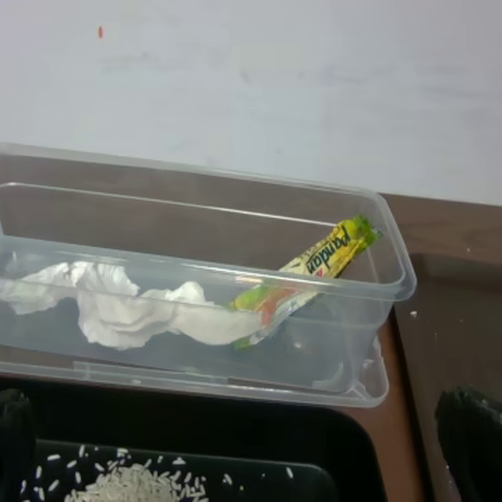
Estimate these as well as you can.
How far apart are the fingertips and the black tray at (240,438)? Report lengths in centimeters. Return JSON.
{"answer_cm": 18.2}
